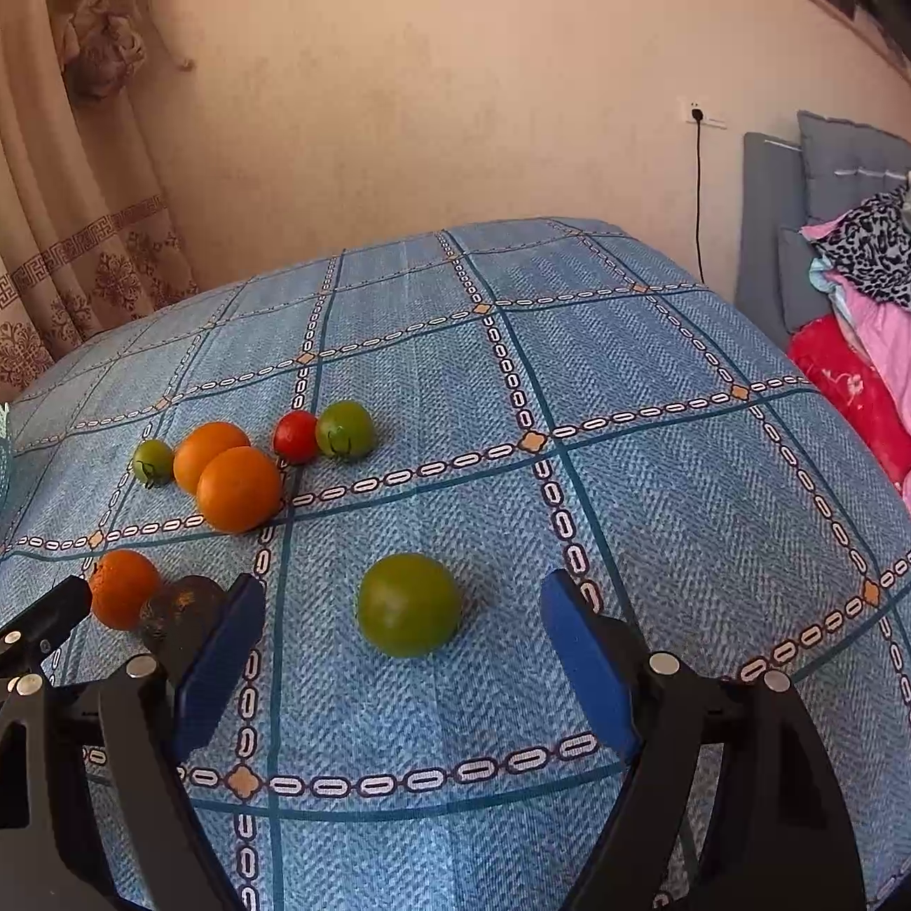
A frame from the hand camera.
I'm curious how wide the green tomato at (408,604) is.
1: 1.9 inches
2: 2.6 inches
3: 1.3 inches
3
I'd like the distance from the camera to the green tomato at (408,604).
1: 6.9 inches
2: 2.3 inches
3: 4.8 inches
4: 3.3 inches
3
